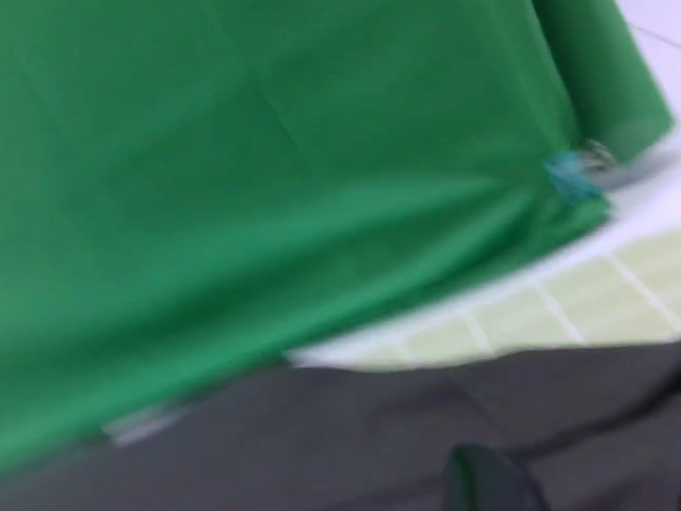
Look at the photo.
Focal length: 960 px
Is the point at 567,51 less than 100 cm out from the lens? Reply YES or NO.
YES
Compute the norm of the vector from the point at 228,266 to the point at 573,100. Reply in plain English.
The 3D distance between the point at 228,266 and the point at 573,100 comes to 27.3 cm.
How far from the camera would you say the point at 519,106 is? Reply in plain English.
The distance between the camera and the point at 519,106 comes out to 68.4 cm.
